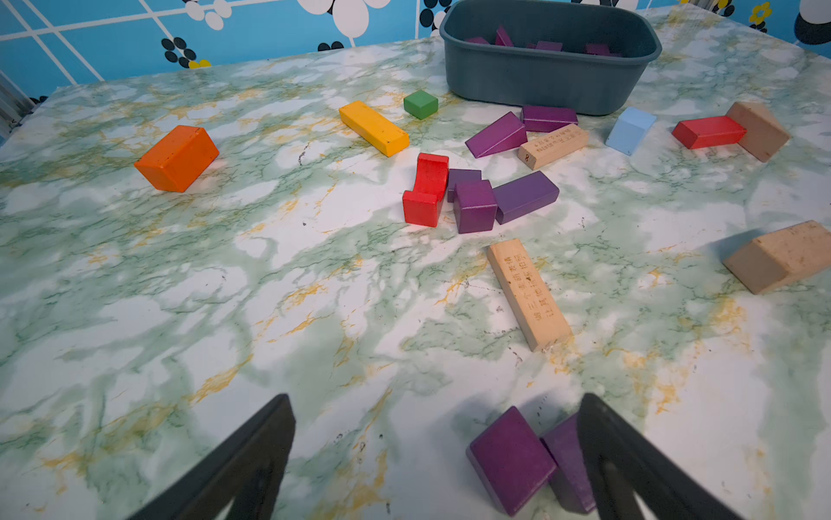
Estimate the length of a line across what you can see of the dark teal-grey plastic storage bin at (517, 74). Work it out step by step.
Physical size ~ 21.2 cm
Edges: (444, 45), (646, 65)
Size in the image = sqrt((646 - 444)**2 + (65 - 45)**2) = 203 px
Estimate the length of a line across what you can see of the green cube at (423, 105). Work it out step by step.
Physical size ~ 3.8 cm
Edges: (406, 97), (435, 112)
Size in the image = sqrt((435 - 406)**2 + (112 - 97)**2) = 33 px
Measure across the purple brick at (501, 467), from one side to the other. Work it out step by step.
Physical size ~ 3.2 cm
Edges: (482, 482), (539, 441)
Size in the image = sqrt((539 - 482)**2 + (482 - 441)**2) = 70 px
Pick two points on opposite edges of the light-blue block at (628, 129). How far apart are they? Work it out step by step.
Physical size ~ 3.1 cm
Edges: (616, 121), (642, 139)
Size in the image = sqrt((642 - 616)**2 + (139 - 121)**2) = 32 px
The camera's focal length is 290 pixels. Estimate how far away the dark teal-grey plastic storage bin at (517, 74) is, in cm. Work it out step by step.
Distance from the camera = focal length * physical size / size in the image = 290 * 21.2 / 203 = 30.3 cm
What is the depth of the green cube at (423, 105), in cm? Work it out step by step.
Distance from the camera = focal length * physical size / size in the image = 290 * 3.8 / 33 = 33.4 cm
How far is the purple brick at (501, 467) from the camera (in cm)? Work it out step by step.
Distance from the camera = focal length * physical size / size in the image = 290 * 3.2 / 70 = 13.3 cm
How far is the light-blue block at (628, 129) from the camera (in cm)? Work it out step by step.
Distance from the camera = focal length * physical size / size in the image = 290 * 3.1 / 32 = 28.1 cm
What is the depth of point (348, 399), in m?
0.177
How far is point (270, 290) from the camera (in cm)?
21.9
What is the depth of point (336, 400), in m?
0.176
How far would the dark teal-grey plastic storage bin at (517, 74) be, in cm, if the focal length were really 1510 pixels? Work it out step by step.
Distance from the camera = focal length * physical size / size in the image = 1510 * 21.2 / 203 = 157.7 cm
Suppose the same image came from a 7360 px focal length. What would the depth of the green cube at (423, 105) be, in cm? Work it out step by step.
Distance from the camera = focal length * physical size / size in the image = 7360 * 3.8 / 33 = 847.5 cm
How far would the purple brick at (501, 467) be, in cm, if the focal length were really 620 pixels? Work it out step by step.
Distance from the camera = focal length * physical size / size in the image = 620 * 3.2 / 70 = 28.3 cm
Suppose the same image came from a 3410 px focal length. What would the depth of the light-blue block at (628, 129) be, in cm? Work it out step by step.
Distance from the camera = focal length * physical size / size in the image = 3410 * 3.1 / 32 = 330.3 cm
